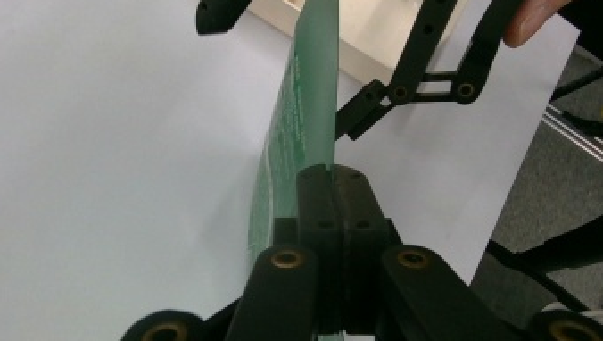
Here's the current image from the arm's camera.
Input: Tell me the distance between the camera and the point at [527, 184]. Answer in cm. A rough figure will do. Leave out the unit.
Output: 120
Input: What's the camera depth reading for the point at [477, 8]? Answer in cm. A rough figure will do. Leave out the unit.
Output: 44
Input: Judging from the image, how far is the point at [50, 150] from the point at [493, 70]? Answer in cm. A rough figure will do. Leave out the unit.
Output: 43
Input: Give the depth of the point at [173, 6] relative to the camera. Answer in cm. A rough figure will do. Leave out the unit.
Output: 35
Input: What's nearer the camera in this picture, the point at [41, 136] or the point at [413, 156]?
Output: point at [41, 136]
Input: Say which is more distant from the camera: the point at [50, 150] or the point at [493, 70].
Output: point at [493, 70]
